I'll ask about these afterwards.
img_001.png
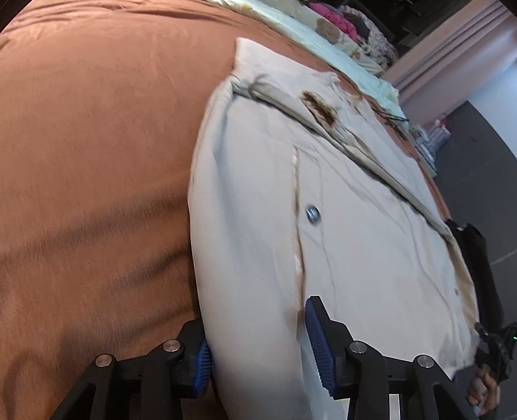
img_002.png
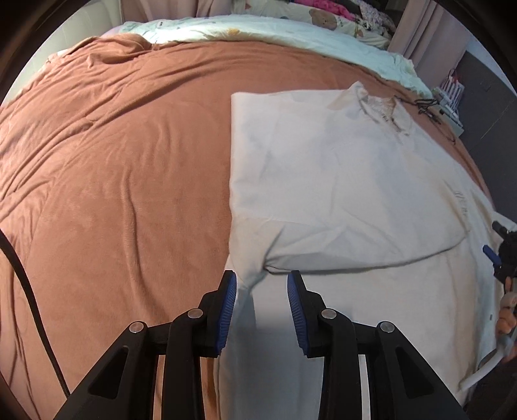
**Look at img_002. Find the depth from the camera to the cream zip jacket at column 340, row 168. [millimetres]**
Approx. 230 mm

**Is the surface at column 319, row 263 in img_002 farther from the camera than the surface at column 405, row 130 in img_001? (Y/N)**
N

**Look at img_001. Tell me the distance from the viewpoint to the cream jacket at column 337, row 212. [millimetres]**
Approx. 197 mm

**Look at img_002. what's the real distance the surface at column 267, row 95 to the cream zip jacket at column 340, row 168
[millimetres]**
Approx. 178 mm

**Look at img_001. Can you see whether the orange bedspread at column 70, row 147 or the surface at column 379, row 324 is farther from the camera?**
The surface at column 379, row 324

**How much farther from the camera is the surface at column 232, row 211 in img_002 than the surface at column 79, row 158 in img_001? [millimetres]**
72 mm

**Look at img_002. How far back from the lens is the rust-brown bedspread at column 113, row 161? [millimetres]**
Approx. 199 mm

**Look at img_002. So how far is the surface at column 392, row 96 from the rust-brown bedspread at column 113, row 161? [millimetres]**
Approx. 740 mm

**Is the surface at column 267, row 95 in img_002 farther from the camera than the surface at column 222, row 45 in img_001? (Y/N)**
N

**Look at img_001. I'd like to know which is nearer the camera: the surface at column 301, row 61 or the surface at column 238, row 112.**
The surface at column 238, row 112

